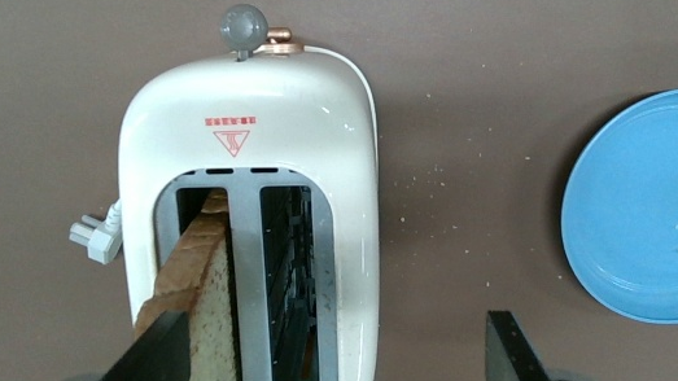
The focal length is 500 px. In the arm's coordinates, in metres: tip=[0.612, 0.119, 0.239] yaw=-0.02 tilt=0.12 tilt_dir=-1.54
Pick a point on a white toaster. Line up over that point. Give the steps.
White toaster: at (257, 230)
Spot straight below the gripper: (349, 219)
Gap right in the image ≈ -0.047 m
Gap up in the image ≈ -0.006 m
Image right, in the arm's axes = (cos(yaw), sin(yaw)) = (cos(-0.02), sin(-0.02)) = (1.000, -0.020)
Image up, in the arm's axes = (-sin(yaw), cos(yaw)) = (0.020, 1.000)
Move = gap right × image right + gap up × image up = -0.047 × (1.000, -0.020) + (-0.006) × (0.020, 1.000) = (-0.047, -0.005) m
Goal = tip + move = (0.612, 0.119) + (-0.047, -0.005) = (0.565, 0.114) m
Distance to move = √((-0.047)² + (-0.005)²) = 0.047 m
Lined up to begin with (within 0.02 m)? 0.047 ≥ 0.02, so no
